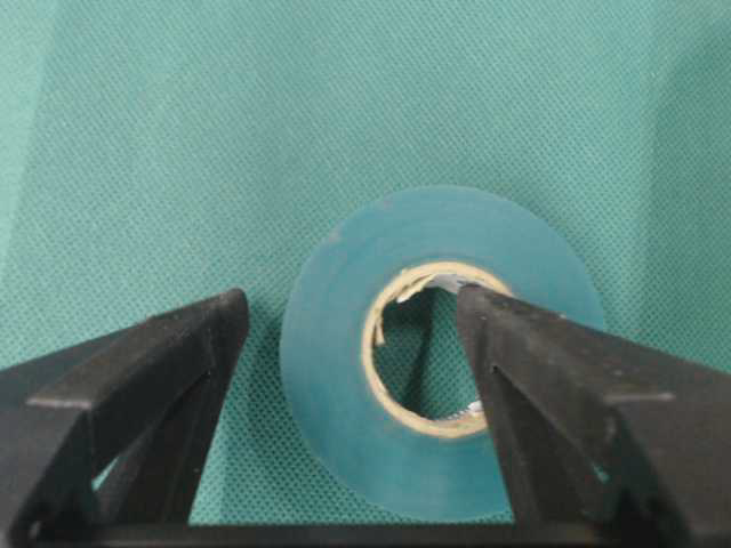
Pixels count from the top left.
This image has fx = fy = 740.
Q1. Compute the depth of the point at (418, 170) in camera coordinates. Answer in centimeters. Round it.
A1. About 18 centimeters.

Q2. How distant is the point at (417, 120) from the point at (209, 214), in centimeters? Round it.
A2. roughly 5 centimeters

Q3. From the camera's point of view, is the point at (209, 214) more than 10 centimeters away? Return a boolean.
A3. True

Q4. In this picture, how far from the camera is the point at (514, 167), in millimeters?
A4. Maybe 182 millimeters.

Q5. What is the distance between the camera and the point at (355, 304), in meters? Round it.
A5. Close to 0.15 meters.

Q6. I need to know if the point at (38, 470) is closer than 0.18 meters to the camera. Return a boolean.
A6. True

